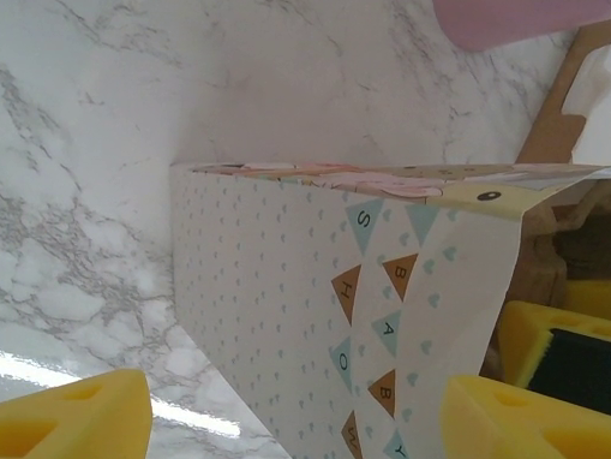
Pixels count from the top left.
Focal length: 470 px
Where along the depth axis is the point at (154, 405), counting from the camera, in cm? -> 33.6 centimeters.
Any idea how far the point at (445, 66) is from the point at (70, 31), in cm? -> 31.6 centimeters.
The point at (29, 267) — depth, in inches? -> 11.2 inches.
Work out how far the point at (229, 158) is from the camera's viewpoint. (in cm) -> 34.5 centimeters.
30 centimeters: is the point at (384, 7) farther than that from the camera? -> Yes.
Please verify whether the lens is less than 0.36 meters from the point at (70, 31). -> Yes.
